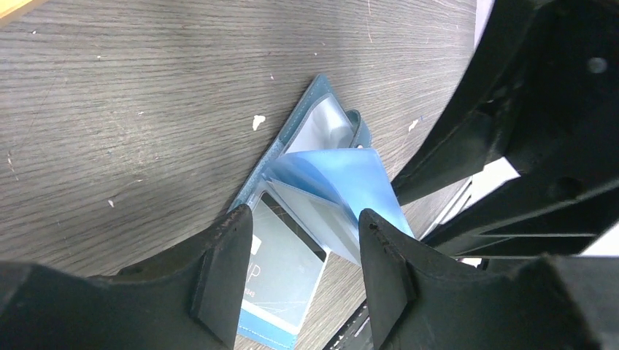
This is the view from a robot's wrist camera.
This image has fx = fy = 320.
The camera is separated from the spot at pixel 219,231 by 4.3 in.
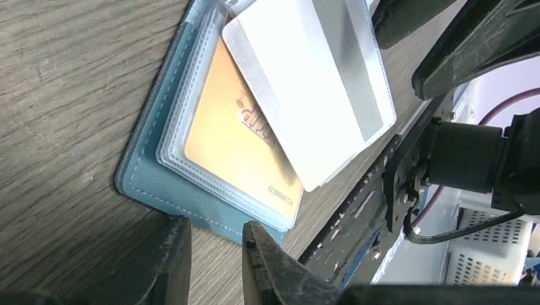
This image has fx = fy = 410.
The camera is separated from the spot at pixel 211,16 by 5.3 in.
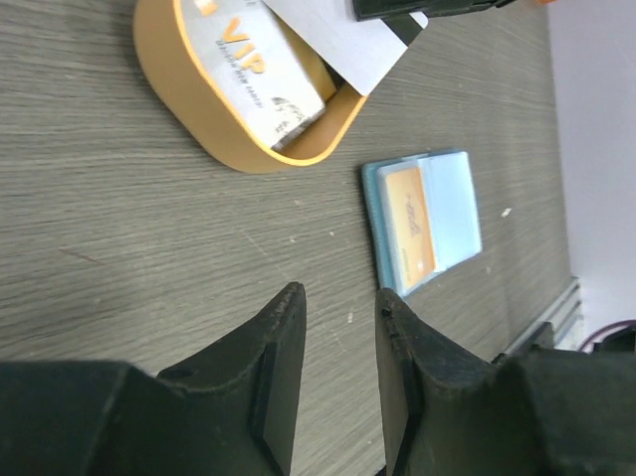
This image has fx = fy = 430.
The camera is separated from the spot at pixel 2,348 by 6.0 in.
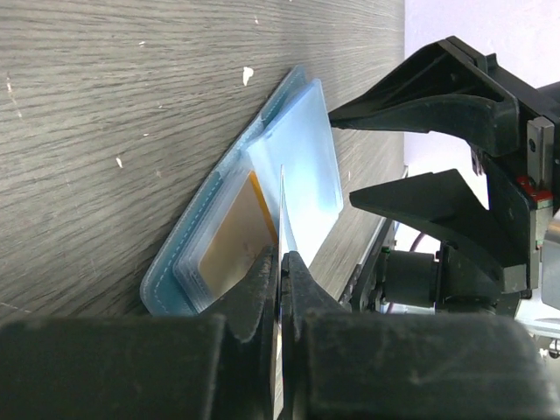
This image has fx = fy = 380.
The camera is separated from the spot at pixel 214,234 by 5.7 in.
